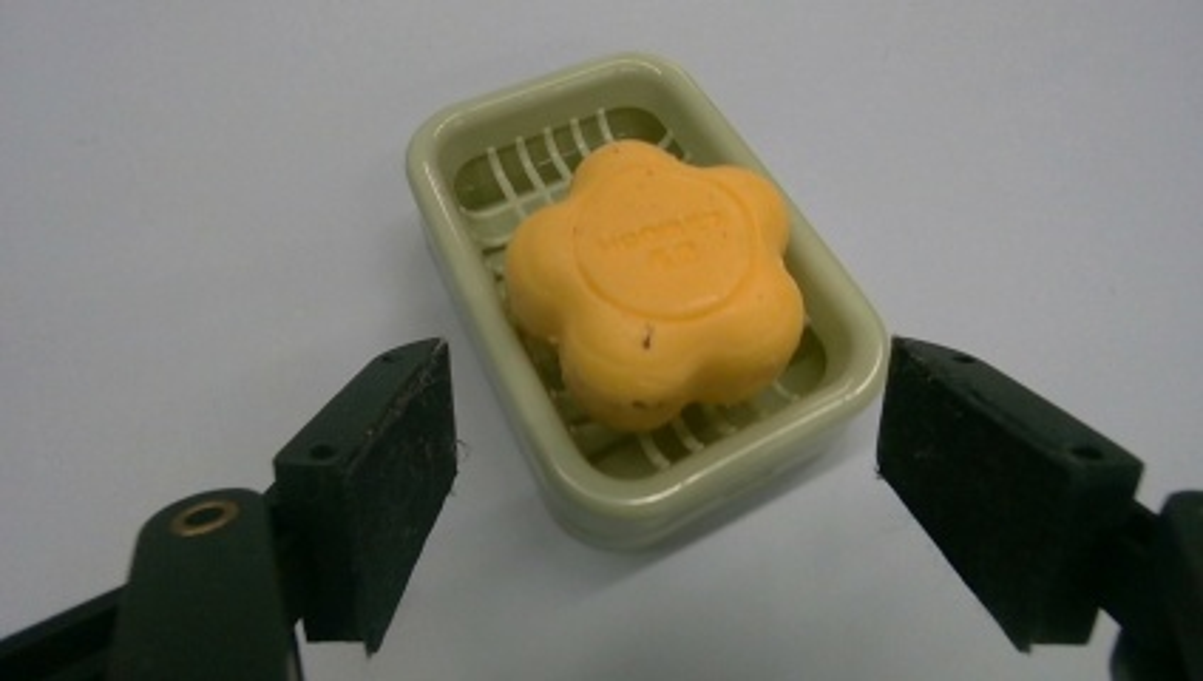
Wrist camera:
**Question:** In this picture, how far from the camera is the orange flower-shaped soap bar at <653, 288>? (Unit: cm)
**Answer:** about 12.8 cm

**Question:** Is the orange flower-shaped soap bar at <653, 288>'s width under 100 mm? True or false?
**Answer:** true

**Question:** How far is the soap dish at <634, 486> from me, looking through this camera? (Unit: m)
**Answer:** about 0.123 m

